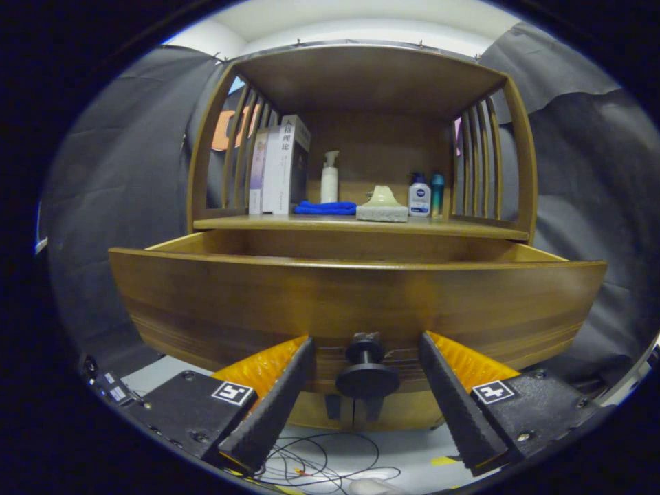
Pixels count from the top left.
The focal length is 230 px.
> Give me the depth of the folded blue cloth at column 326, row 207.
50.2 cm
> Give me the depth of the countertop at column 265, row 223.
30.7 cm
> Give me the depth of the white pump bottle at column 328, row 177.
58.6 cm
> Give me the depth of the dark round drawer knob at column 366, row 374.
10.4 cm
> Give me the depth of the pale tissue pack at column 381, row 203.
30.4 cm
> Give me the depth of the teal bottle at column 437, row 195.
58.7 cm
